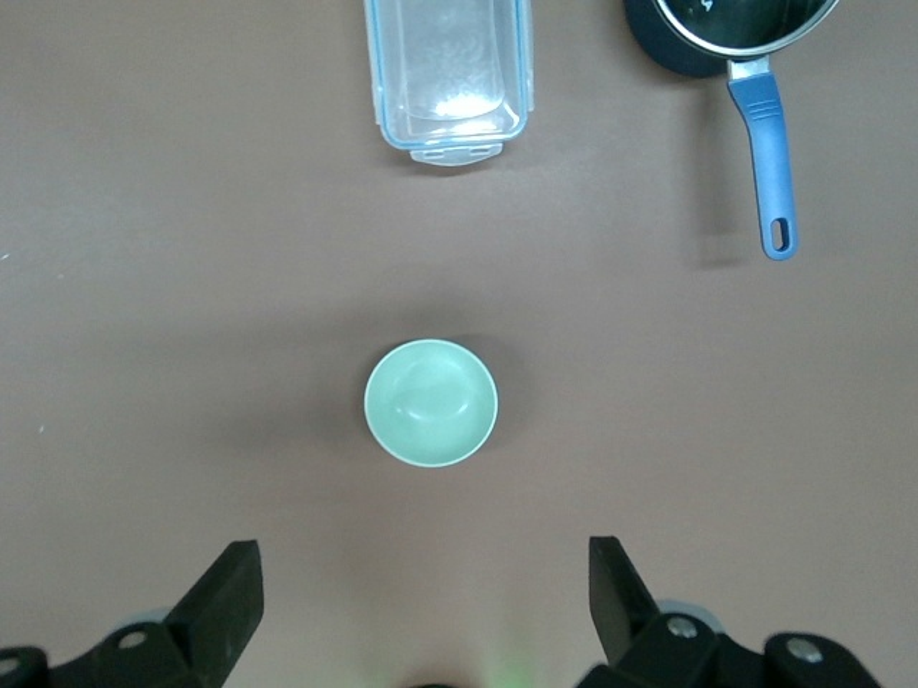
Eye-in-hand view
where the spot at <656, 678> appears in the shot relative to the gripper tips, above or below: below
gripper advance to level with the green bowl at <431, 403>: 439 mm
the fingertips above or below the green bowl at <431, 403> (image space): below
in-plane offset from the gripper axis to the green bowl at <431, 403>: left 19 mm / down 54 mm
